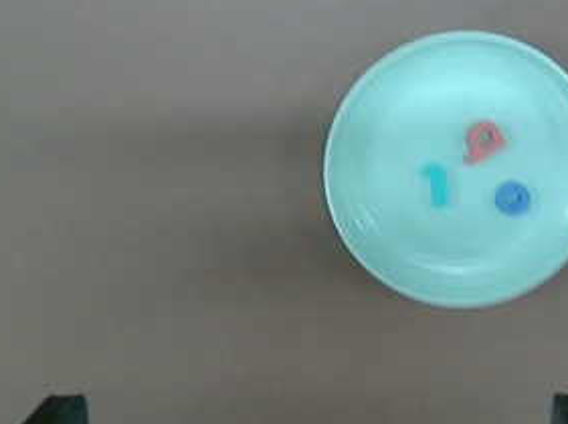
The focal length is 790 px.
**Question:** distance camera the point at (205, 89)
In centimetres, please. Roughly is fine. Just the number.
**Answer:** 57

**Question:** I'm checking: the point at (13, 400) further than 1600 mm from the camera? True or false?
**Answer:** false

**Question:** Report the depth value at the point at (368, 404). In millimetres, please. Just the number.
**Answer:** 625

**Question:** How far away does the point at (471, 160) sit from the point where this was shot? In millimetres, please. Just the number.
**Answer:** 557

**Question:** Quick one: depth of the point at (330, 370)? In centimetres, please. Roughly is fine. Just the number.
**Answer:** 62

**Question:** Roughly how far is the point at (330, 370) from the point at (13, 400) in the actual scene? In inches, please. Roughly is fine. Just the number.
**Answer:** 10

